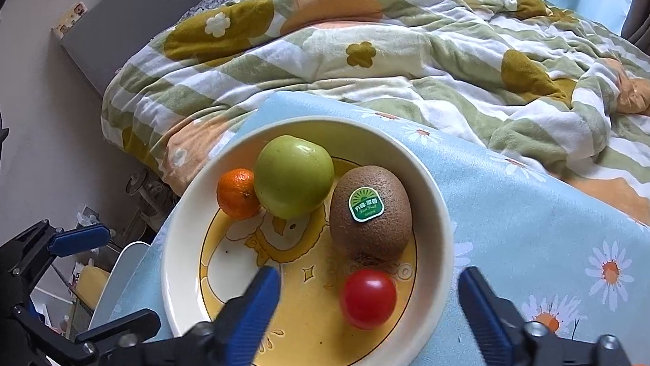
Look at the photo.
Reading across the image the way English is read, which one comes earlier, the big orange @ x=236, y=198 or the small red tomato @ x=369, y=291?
the big orange
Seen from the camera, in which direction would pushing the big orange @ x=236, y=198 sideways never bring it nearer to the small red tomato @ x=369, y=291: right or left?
left
